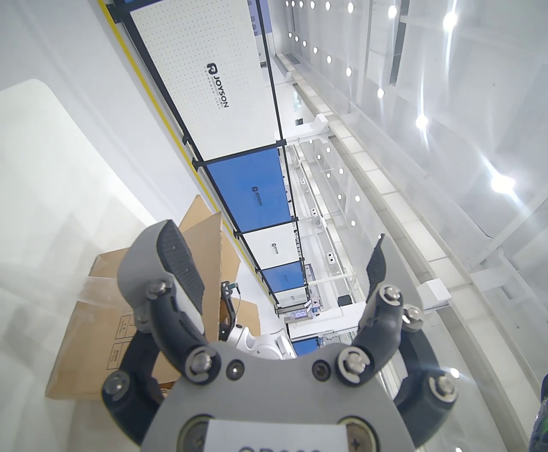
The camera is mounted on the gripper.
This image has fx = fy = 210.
How far back from the lens is point (140, 177)? No need to be exact. Say it as you would aloud. one hundred fifty centimetres
how far apart point (142, 281) and point (327, 266)
No need to be exact. Say it as you would aloud. six hundred seventy-two centimetres
Roughly how much farther back than point (313, 420) is point (327, 266)? No need to be exact. Say it as you would aloud. six hundred forty-three centimetres
Say the depth of point (142, 281). No need to be exact. Say it as you would aloud. eight centimetres
Figure out whether point (78, 59) or point (184, 138) is nearer the camera. point (78, 59)
Report the depth value at point (147, 15). No need to be exact. Say it as you would aloud. one hundred fifty centimetres
